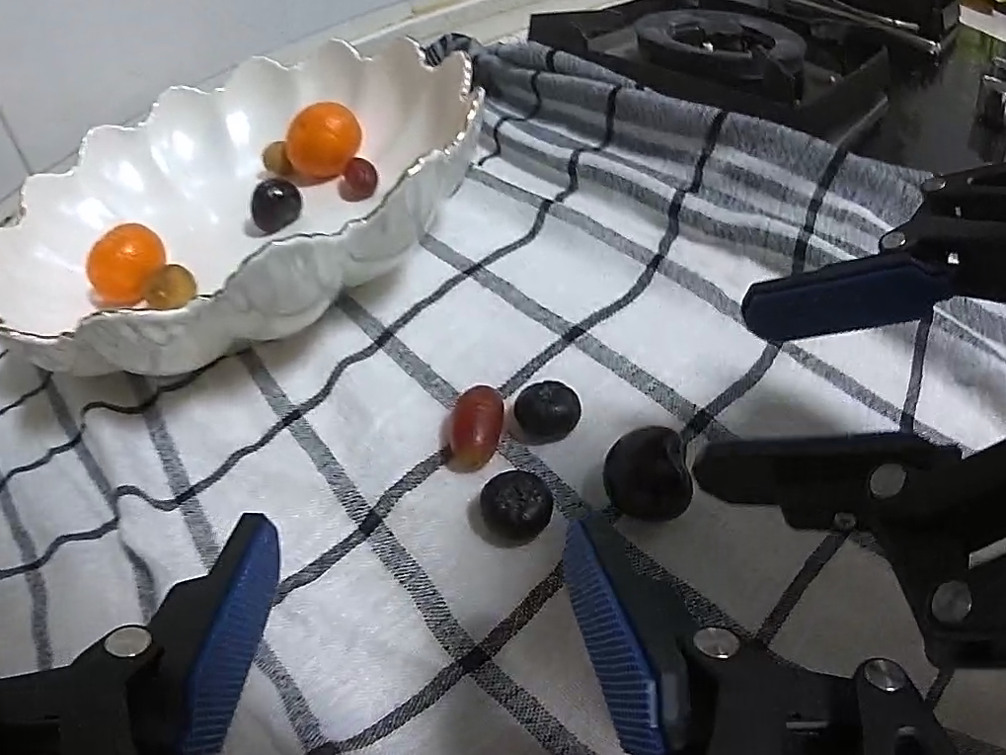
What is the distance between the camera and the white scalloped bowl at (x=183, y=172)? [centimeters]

37.5cm

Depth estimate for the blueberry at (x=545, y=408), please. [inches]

7.8in

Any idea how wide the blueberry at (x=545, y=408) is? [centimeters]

2.2cm

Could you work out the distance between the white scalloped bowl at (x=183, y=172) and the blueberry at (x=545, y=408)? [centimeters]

30.6cm

